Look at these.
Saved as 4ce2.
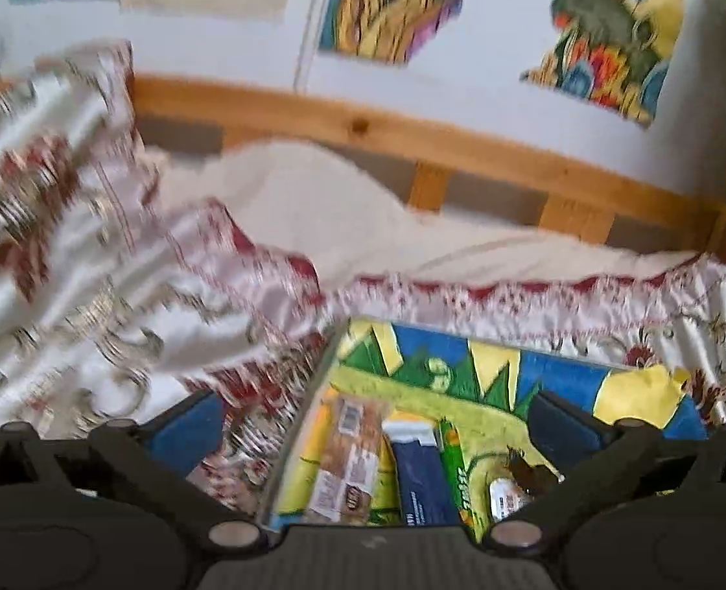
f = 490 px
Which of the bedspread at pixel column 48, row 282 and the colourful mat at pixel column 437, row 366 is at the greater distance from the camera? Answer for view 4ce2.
the colourful mat
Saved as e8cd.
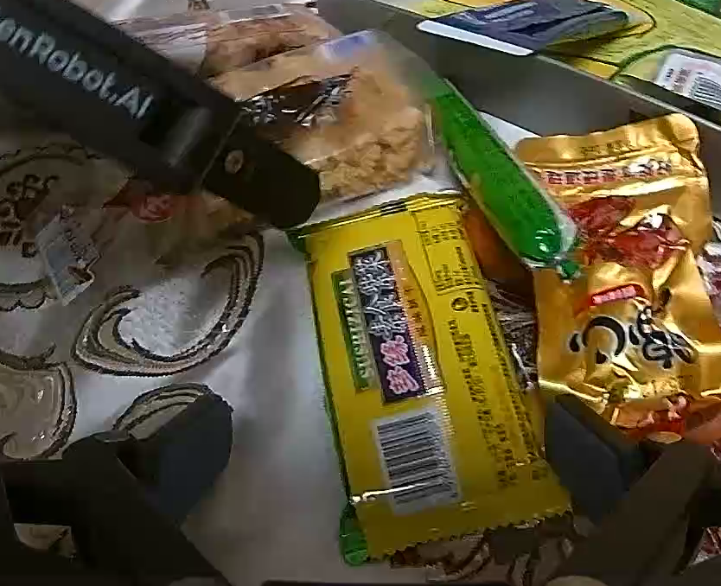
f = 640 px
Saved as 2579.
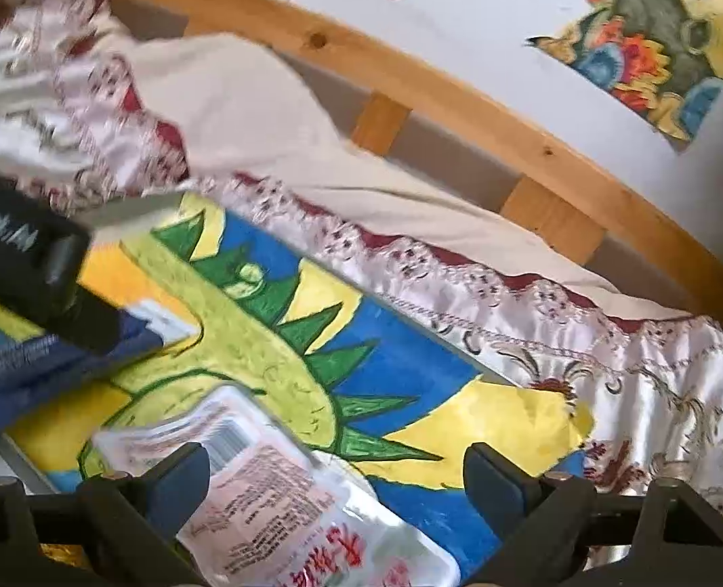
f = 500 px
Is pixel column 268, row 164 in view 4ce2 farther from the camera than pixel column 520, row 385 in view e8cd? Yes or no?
yes
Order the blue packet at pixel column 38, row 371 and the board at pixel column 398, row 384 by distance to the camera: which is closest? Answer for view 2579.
the blue packet
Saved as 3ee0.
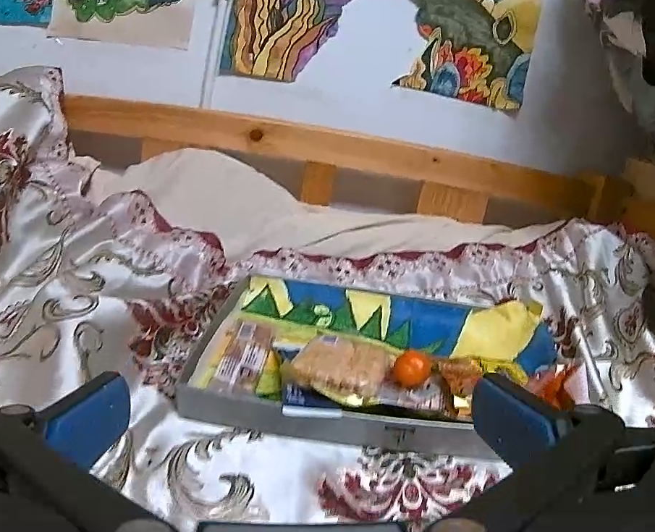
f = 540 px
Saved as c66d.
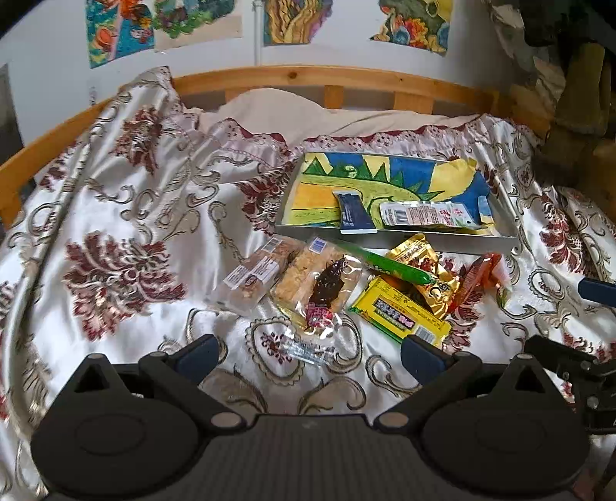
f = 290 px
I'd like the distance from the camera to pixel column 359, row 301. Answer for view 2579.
14.4 in
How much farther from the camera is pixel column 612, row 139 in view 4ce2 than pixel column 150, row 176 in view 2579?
9.1 in
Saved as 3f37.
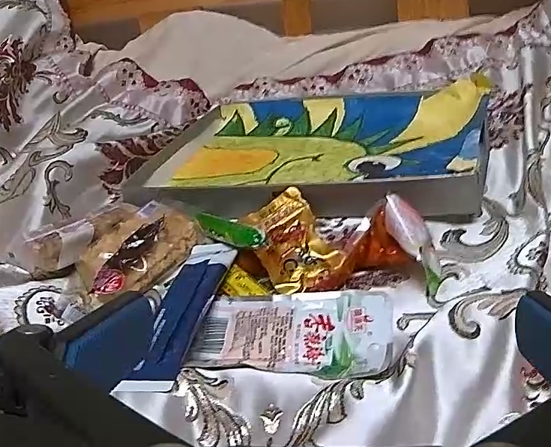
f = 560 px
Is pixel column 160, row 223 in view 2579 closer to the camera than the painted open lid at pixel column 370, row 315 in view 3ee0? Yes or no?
yes
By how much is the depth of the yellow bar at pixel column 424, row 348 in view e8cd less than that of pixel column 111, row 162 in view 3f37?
18.1 in
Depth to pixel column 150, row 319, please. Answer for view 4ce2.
14.1 in
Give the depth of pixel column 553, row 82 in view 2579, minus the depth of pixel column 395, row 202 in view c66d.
4.0 in
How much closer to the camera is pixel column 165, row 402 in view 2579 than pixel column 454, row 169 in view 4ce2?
14.5 in
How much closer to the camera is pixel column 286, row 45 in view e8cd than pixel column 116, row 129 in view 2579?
5.2 in
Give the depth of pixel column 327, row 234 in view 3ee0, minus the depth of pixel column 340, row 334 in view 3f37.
15.6 in
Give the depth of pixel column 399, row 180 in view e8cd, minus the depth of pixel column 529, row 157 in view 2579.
-12.2 in
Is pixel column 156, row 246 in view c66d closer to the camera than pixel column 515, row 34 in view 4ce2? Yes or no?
yes
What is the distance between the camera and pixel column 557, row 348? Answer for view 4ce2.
19.9 in
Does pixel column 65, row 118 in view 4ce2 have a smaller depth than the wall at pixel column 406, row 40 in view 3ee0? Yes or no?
yes
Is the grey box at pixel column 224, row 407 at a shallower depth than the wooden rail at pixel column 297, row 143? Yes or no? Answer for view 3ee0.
yes
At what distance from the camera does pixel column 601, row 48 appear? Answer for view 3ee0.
33.4 in
